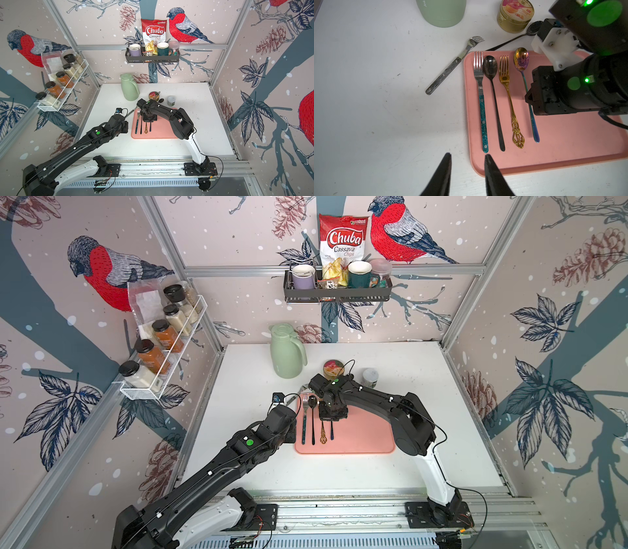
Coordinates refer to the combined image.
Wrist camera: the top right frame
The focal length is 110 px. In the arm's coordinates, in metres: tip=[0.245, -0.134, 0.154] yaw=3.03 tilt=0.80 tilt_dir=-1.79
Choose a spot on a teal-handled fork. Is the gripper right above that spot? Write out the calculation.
Teal-handled fork: pixel (483, 118)
Spot straight below the gripper: (461, 144)
Error right in the picture ≈ 0.048 m
Error up in the picture ≈ 0.049 m
Picture right, in the arm's axes = (cos(yaw), sin(yaw)) = (cos(3.03), sin(3.03)) = (-0.994, 0.111)
Picture up, in the arm's axes = (-sin(yaw), cos(yaw)) = (-0.111, -0.994)
Move = error right × picture right + error up × picture up = 0.048 × (-0.994, 0.111) + 0.049 × (-0.111, -0.994) = (-0.053, -0.043) m
New position = tip + move = (0.245, -0.134) + (-0.053, -0.043) = (0.192, -0.177) m
Distance to move = √((-0.053)² + (-0.043)²) = 0.068 m
Lined up (within 0.02 m)? 0.068 ≥ 0.02, so no
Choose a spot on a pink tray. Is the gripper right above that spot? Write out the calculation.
Pink tray: pixel (569, 144)
Spot straight below the gripper: (461, 144)
Error right in the picture ≈ 0.245 m
Error up in the picture ≈ -0.003 m
Picture right, in the arm's axes = (cos(yaw), sin(yaw)) = (cos(3.03), sin(3.03)) = (-0.994, 0.111)
Picture up, in the arm's axes = (-sin(yaw), cos(yaw)) = (-0.111, -0.994)
Move = error right × picture right + error up × picture up = 0.245 × (-0.994, 0.111) + (-0.003) × (-0.111, -0.994) = (-0.243, 0.030) m
New position = tip + move = (0.245, -0.134) + (-0.243, 0.030) = (0.002, -0.104) m
Distance to move = √((-0.243)² + 0.030²) = 0.245 m
Lined up (within 0.02 m)? 0.245 ≥ 0.02, so no
